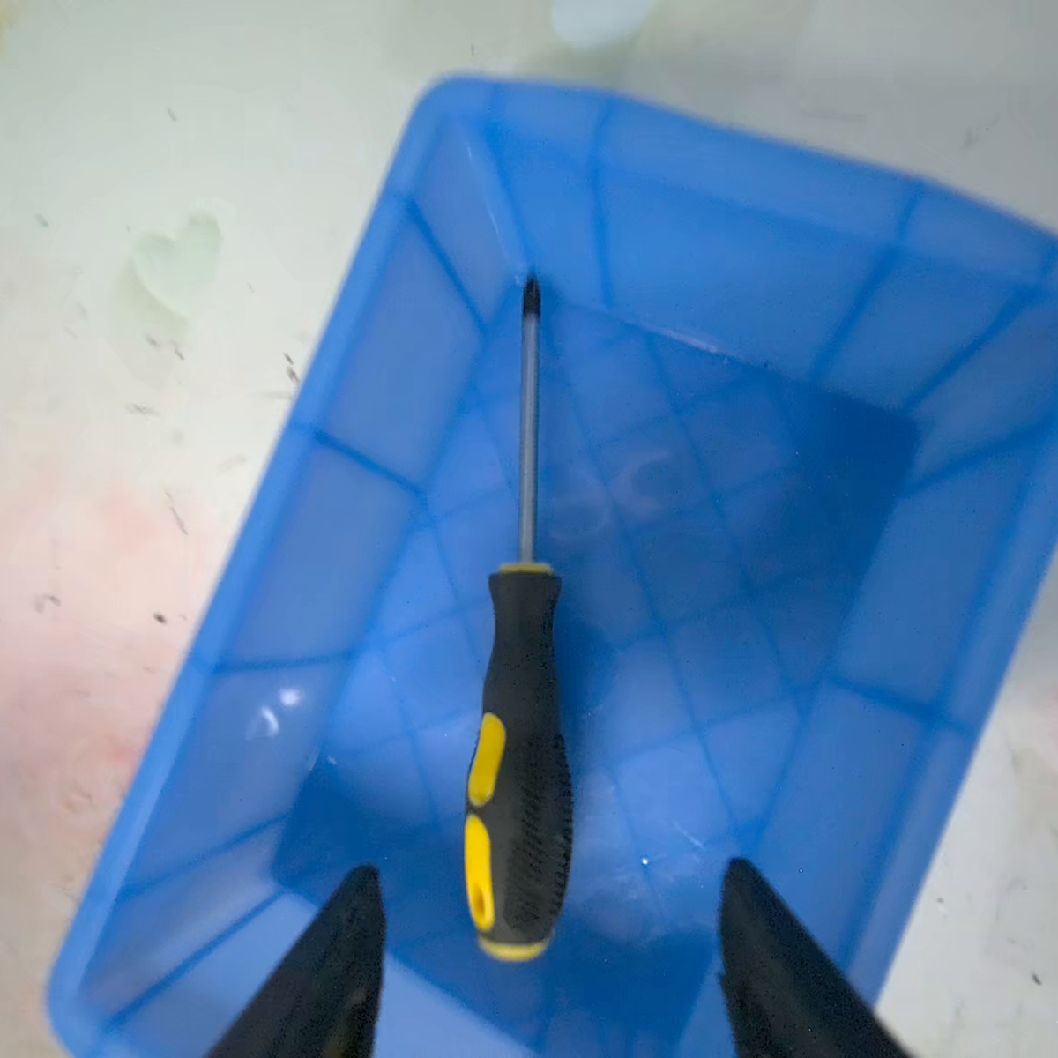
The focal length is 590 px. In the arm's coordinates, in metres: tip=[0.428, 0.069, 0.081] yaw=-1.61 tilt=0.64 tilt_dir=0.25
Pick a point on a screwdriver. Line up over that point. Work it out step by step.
Screwdriver: at (518, 828)
Going straight down, the gripper lands at: (571, 814)
Offset right in the image ~ -0.011 m
Offset up in the image ~ -0.001 m
Image right, in the arm's axes = (cos(yaw), sin(yaw)) = (cos(-1.61), sin(-1.61)) = (-0.039, -0.999)
Image up, in the arm's axes = (-sin(yaw), cos(yaw)) = (0.999, -0.039)
Move = offset right * image right + offset up * image up = -0.011 * (-0.039, -0.999) + (-0.001) * (0.999, -0.039) = (-0.001, 0.011) m
Target = tip + move = (0.428, 0.069) + (-0.001, 0.011) = (0.427, 0.080) m
Length of the move = sqrt((-0.001)**2 + 0.011**2) = 0.011 m
Lined up before the move (within 0.02 m)? 0.011 < 0.02, so yes
